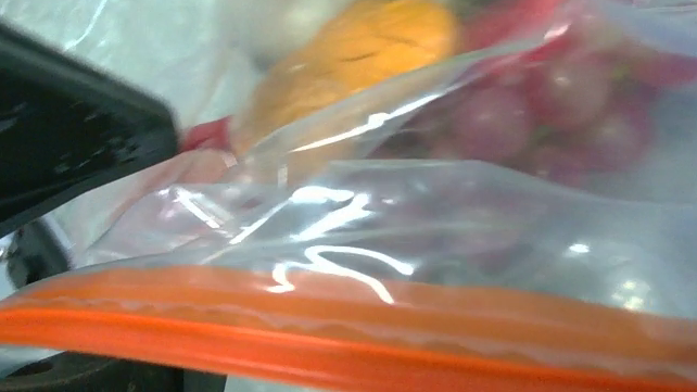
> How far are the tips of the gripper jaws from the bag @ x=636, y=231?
around 93 mm
